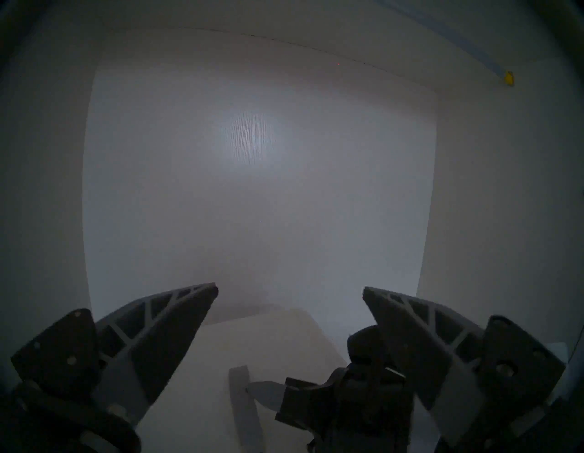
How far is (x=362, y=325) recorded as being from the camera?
26.95 inches

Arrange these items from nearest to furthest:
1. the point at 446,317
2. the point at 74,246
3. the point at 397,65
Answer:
1. the point at 446,317
2. the point at 74,246
3. the point at 397,65

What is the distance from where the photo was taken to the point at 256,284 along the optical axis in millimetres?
575

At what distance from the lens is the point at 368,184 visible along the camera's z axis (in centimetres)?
62.3

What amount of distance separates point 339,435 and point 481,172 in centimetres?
67.9

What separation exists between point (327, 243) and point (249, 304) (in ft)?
0.870

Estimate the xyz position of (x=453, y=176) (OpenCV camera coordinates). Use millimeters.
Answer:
(487, -147, 611)

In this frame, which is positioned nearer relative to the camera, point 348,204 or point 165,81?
point 165,81

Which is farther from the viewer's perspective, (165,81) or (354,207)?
(354,207)

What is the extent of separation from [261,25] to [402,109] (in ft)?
1.499

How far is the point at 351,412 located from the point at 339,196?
517 mm

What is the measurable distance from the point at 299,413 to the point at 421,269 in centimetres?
73.0

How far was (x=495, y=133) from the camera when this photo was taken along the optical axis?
1.541ft

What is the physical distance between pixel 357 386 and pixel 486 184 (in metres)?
0.624

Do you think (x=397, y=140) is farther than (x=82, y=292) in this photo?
Yes

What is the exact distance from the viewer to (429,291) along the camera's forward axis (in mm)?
680

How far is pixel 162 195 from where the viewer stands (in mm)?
488

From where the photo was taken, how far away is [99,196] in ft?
1.470

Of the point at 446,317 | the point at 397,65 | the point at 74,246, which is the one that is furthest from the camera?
the point at 397,65

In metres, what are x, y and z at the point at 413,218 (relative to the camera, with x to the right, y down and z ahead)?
(0.391, -0.022, 0.684)

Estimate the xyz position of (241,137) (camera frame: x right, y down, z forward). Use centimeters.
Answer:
(-11.8, -21.0, 51.7)

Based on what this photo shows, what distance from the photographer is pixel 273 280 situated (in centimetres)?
58.5

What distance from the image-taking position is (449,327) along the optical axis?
0.222 feet
